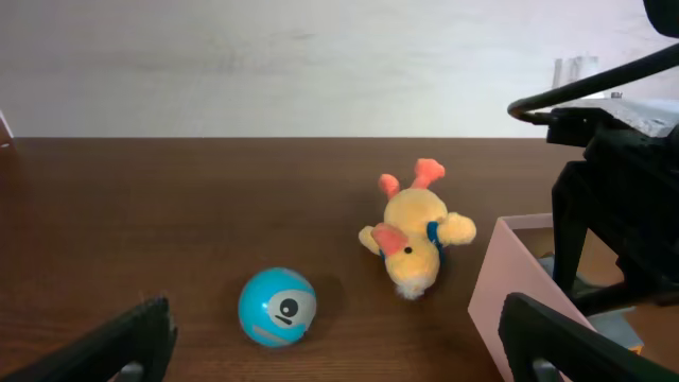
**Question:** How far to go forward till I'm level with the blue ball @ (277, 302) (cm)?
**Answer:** About 11.1 cm.

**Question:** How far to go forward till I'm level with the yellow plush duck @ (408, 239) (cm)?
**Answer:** About 19.2 cm.

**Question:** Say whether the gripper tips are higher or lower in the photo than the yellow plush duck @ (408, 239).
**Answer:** The gripper tips are lower in the photo.

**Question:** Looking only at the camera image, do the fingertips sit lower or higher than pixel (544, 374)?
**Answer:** The fingertips are higher in the camera image.

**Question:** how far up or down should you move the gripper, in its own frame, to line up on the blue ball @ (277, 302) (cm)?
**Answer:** The up/down move of the end effector in its own frame that lines it up with the blue ball @ (277, 302) is 10.3 cm down.

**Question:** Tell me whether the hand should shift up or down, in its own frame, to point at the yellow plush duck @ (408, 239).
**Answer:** In gripper coordinates, the vertical direction toward the yellow plush duck @ (408, 239) is down.

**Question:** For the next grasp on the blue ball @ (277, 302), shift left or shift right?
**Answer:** Going by the photo, left.

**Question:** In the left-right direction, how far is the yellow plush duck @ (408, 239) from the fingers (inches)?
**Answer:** For the yellow plush duck @ (408, 239): 2.4 in right.

